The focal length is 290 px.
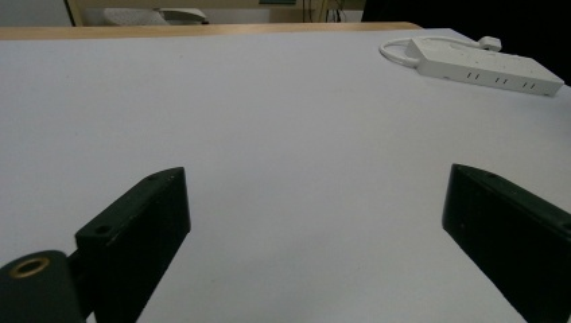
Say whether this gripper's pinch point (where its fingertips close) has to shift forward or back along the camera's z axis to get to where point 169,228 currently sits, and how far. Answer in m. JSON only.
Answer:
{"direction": "back", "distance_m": 0.030}

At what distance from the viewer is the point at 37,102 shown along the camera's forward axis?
0.251 metres

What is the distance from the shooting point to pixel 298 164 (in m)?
0.244

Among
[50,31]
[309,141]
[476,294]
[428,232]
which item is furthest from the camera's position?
[50,31]

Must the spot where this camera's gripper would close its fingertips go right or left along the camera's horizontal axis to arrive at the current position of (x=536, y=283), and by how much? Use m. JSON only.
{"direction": "right", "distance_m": 0.047}

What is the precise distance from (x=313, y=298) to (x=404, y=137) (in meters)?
0.197

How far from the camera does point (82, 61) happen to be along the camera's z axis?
310mm

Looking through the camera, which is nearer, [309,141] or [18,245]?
[18,245]

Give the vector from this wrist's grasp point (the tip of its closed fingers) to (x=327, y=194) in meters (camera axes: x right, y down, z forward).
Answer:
(0.023, 0.018, 0.111)

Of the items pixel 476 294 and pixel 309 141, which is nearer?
pixel 476 294

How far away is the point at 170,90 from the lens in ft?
0.968

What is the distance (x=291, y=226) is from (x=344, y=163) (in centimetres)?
8.4

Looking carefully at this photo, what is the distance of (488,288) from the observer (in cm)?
18.5

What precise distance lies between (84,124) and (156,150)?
68 millimetres

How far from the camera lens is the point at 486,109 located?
373 millimetres

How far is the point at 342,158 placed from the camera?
0.258 meters

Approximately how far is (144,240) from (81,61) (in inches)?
12.83

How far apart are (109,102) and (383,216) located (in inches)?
10.08

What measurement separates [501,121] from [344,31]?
0.946 feet

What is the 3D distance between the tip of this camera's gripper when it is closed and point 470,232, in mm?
55

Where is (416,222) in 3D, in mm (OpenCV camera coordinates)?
(97, 45, 217)

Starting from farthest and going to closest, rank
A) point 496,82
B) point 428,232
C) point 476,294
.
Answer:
point 496,82
point 428,232
point 476,294

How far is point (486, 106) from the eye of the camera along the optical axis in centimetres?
37.8

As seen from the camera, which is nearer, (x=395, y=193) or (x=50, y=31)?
(x=395, y=193)

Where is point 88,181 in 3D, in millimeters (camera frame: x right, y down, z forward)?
(-136, 13, 200)

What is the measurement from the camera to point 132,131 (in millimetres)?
243

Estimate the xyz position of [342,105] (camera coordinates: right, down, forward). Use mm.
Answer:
(63, -62, 324)
